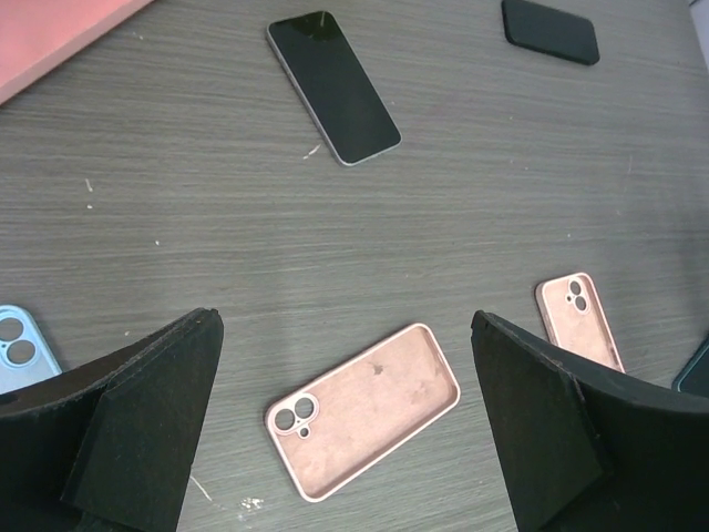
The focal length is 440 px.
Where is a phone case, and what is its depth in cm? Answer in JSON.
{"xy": [378, 399], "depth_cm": 37.2}
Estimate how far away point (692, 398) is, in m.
0.08
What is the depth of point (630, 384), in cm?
8.3
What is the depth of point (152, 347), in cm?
10.5
